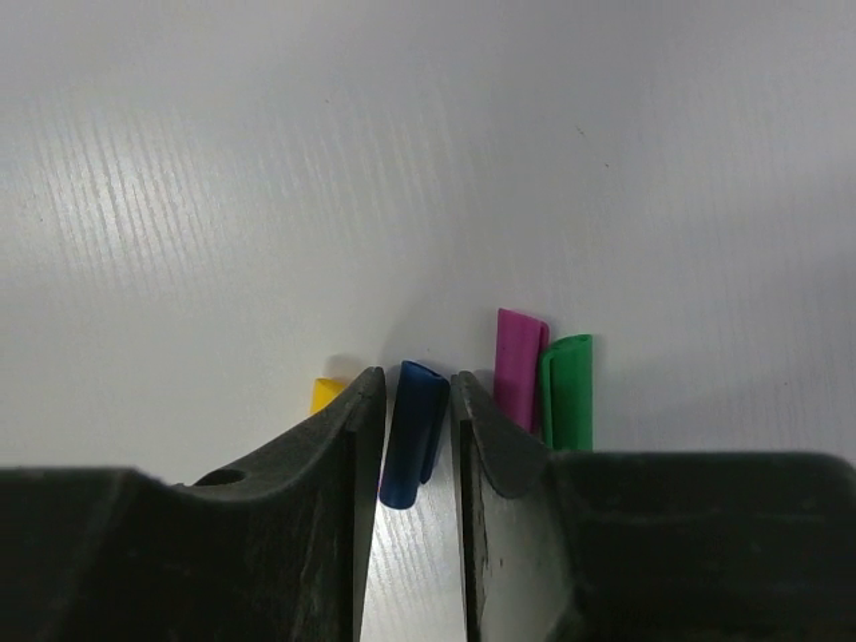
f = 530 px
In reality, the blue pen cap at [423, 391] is 1.4 cm wide.
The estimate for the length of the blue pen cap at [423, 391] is 4.2 cm.
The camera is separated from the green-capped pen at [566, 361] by 14.0 cm.
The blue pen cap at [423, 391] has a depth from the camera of 14.5 cm.
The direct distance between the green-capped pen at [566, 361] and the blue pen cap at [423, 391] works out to 3.9 cm.
